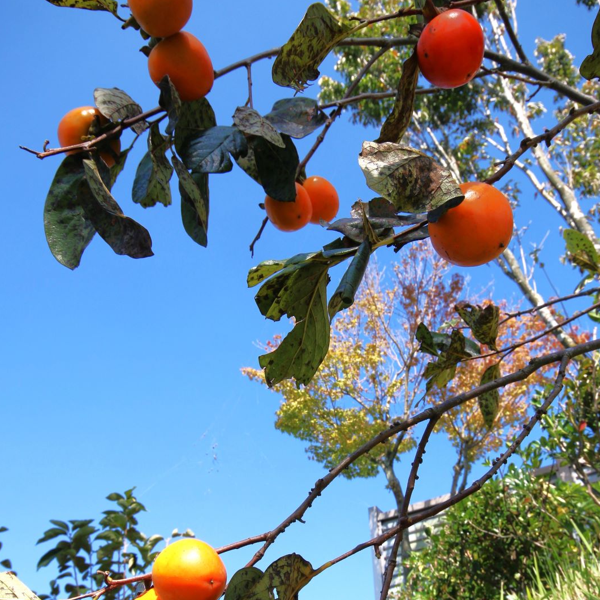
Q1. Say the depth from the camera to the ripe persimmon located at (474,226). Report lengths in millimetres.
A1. Approx. 599mm.

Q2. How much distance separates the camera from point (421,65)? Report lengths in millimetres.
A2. Approx. 643mm.

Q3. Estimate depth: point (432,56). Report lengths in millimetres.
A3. Approx. 629mm.

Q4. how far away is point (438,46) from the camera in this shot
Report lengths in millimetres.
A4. Approx. 627mm.

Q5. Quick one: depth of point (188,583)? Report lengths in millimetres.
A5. Approx. 603mm.

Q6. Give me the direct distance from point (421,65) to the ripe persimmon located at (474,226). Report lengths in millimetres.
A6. Approx. 149mm.

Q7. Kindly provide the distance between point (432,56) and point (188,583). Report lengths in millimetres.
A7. Approx. 446mm.

